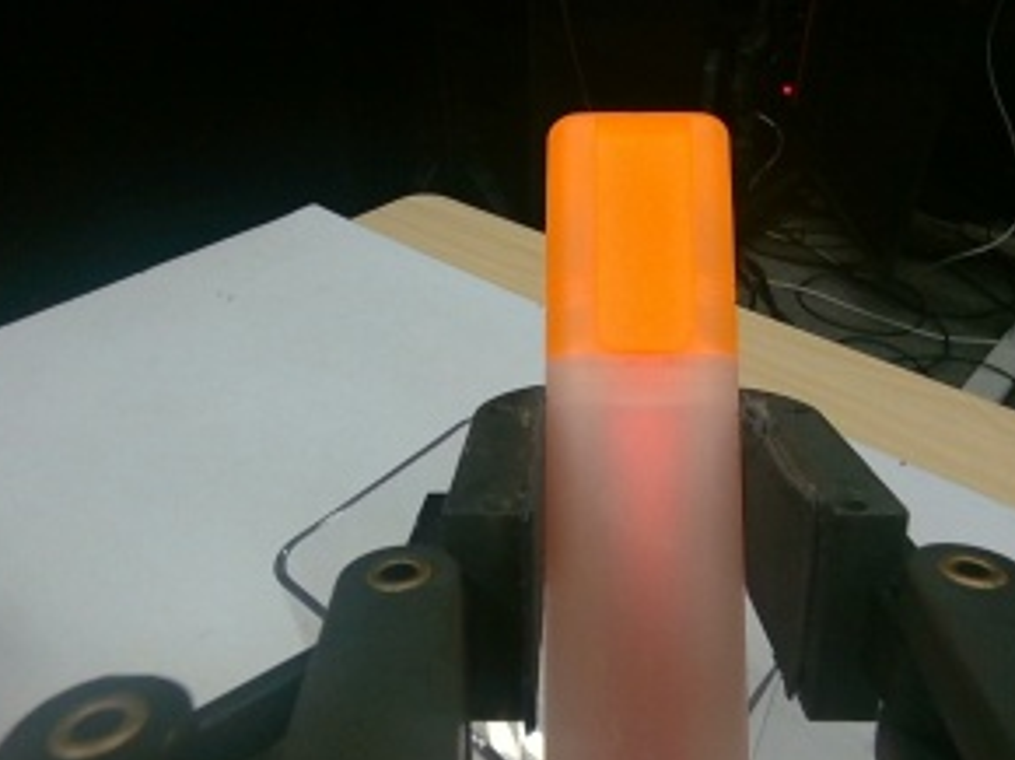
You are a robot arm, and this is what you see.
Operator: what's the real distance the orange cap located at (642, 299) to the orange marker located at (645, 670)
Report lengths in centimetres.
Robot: 4.4 cm
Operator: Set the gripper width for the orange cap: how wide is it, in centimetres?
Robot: 2.3 cm
